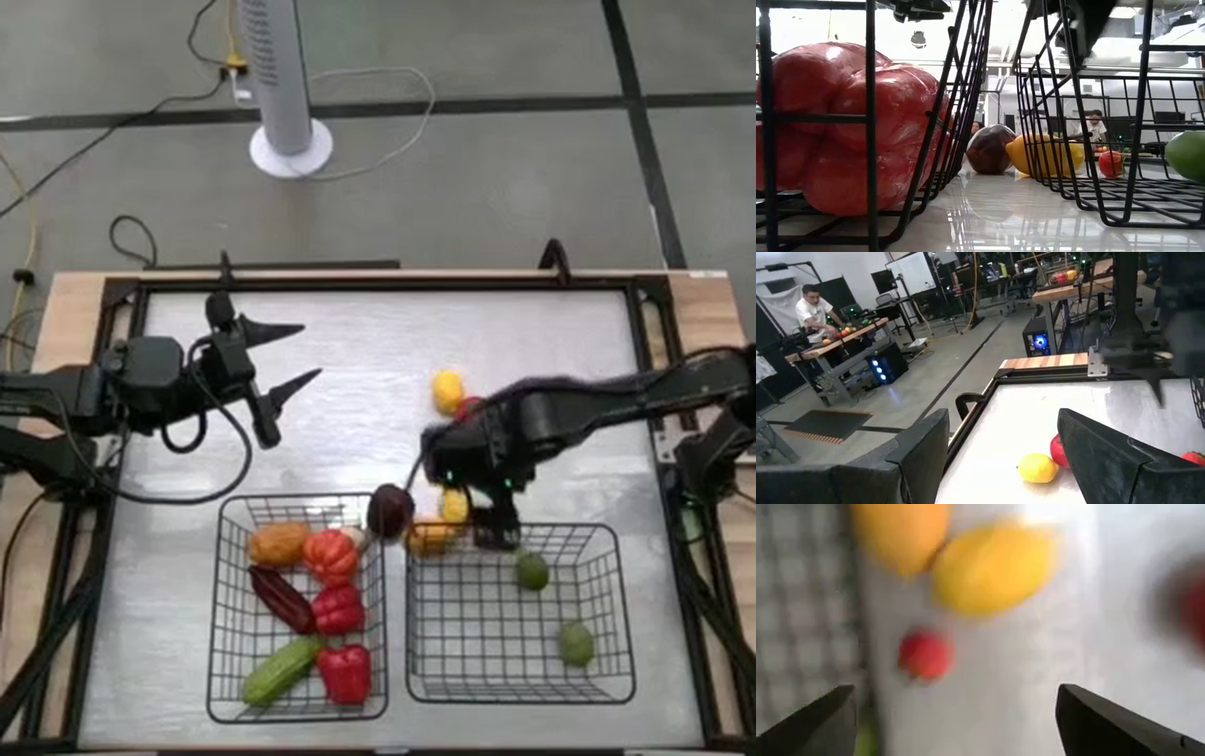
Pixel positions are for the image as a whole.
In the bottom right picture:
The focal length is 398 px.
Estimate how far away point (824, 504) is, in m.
0.242
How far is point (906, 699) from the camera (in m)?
0.276
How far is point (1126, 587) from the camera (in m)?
0.246
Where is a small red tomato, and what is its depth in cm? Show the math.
Location: (925, 654)
Endpoints: (924, 679), (928, 631)
Span in the image = √((928 − 924)² + (679 − 631)²) = 48 px
Actual span ≈ 2.9 cm
Distance from the camera = focal length × actual span ÷ span in the image = 398 × 2.9 ÷ 48 = 24.0 cm
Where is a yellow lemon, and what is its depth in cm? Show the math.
Location: (993, 566)
Endpoints: (932, 587), (1056, 546)
Span in the image = √((1056 − 932)² + (587 − 546)²) = 131 px
Actual span ≈ 6.8 cm
Distance from the camera = focal length × actual span ÷ span in the image = 398 × 6.8 ÷ 131 = 20.7 cm
